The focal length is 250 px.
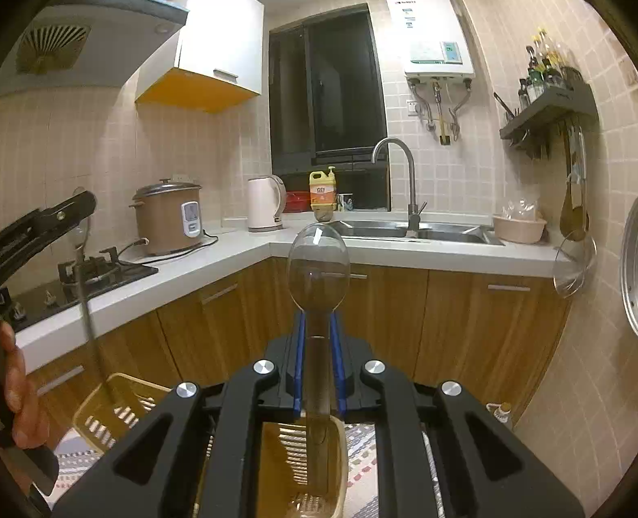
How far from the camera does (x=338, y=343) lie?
0.09 metres

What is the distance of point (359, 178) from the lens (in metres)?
1.31

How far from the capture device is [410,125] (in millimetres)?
1067

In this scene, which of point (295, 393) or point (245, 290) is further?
point (245, 290)

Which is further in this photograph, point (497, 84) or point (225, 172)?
point (225, 172)

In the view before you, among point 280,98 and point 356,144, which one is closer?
point 356,144

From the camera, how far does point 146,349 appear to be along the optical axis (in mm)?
446

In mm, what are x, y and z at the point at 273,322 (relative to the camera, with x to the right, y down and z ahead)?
(-173, 246, 928)

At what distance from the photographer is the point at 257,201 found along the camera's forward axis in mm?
1052

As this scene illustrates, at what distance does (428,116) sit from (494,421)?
1.31 meters

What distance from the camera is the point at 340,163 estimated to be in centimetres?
133.2

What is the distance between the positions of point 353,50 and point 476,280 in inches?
55.45

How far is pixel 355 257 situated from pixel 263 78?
1339 millimetres

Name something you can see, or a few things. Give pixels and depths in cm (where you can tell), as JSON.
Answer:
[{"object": "yellow basket", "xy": [303, 462]}, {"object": "kettle", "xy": [265, 203], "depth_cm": 105.2}, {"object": "striped mat", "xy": [362, 466], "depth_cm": 19.4}, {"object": "rice cooker", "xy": [170, 219], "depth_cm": 72.9}, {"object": "white counter", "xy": [247, 255], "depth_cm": 74.2}]

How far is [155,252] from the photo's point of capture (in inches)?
28.82

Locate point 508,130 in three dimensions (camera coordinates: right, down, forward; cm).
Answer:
(70.9, -48.1, 63.3)

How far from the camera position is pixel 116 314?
1.203ft

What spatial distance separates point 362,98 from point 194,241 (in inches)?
44.86
